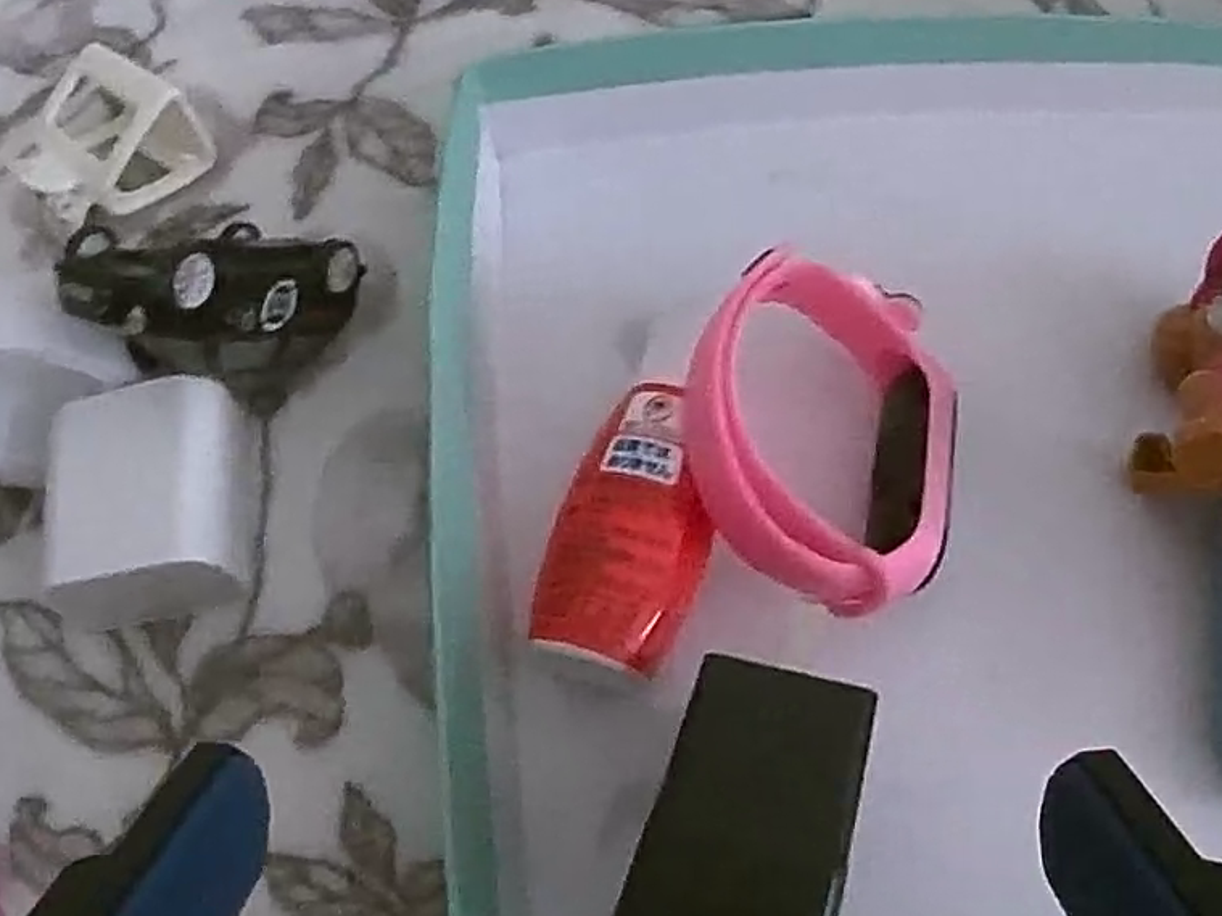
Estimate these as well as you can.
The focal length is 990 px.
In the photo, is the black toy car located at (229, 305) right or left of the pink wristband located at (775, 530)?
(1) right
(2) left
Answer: 2
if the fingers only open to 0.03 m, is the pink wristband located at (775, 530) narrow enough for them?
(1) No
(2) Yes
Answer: 1
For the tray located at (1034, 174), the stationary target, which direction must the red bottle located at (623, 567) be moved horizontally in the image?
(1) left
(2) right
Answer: 2
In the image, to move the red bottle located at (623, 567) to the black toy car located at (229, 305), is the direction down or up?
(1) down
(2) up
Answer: 2
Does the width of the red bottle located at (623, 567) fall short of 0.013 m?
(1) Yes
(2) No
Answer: 2
